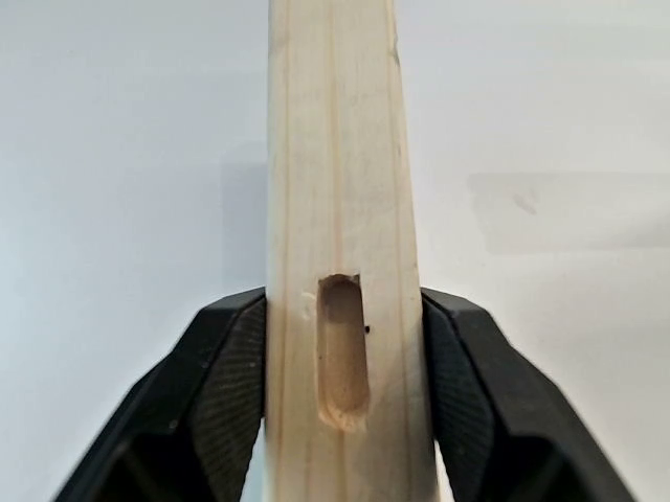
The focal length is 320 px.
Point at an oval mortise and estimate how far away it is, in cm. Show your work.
Position in the image: (343, 354)
Endpoints: (340, 274), (344, 431)
Size in pixels = sqrt((344 - 340)^2 + (431 - 274)^2) = 157 px
Real size: about 3.8 cm
Distance = focal length * real size / size in pixels = 320 * 3.8 / 157 = 7.7 cm
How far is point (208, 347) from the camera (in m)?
0.061
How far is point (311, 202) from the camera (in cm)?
9.0
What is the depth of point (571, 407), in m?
0.055
